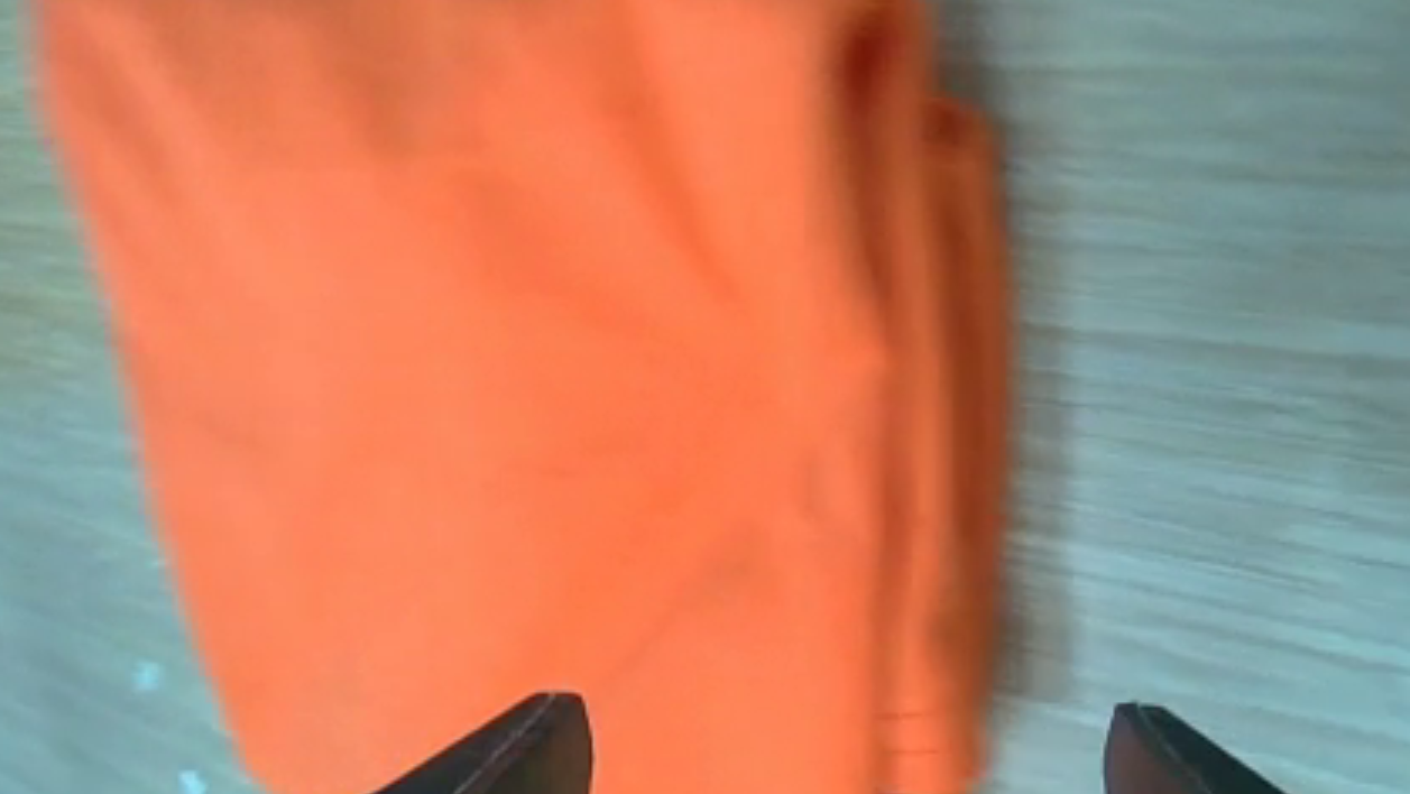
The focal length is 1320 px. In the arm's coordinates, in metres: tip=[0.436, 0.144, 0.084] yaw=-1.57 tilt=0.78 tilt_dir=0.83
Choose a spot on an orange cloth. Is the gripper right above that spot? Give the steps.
Orange cloth: at (556, 291)
Going straight down, the gripper lands at: (1136, 536)
Offset right in the picture ≈ -0.106 m
Offset up in the picture ≈ 0.030 m
Picture right, in the arm's axes = (cos(yaw), sin(yaw)) = (cos(-1.57), sin(-1.57)) = (0.001, -1.000)
Picture up, in the arm's axes = (-sin(yaw), cos(yaw)) = (1.000, 0.001)
Move = offset right · picture right + offset up · picture up = -0.106 · (0.001, -1.000) + 0.030 · (1.000, 0.001) = (0.030, 0.106) m
Target = tip + move = (0.436, 0.144) + (0.030, 0.106) = (0.466, 0.250) m
Distance to move = √(0.030² + 0.106²) = 0.110 m
Lined up (within 0.02 m)? 0.110 ≥ 0.02, so no
